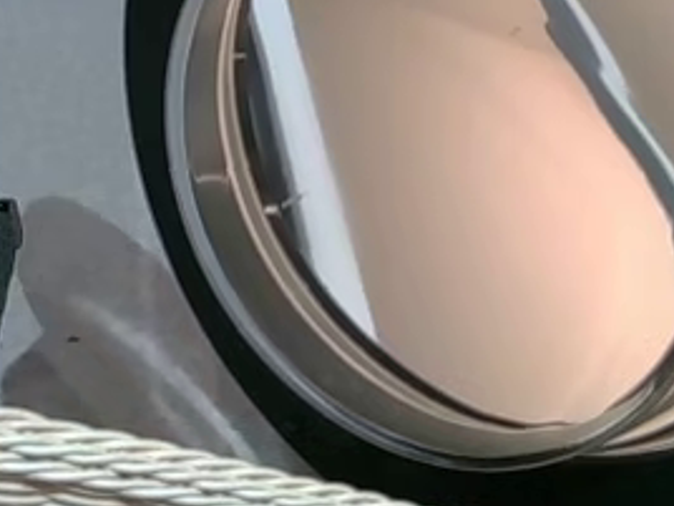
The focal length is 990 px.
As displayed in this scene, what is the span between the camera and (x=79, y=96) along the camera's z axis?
2.843ft

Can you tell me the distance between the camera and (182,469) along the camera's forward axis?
243mm

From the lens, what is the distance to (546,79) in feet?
1.10

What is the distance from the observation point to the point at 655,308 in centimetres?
34.0

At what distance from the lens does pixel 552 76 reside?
33.3 centimetres

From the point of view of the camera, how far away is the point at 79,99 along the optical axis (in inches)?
34.02

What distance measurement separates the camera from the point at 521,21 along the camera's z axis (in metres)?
0.33

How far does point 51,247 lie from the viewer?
747 millimetres
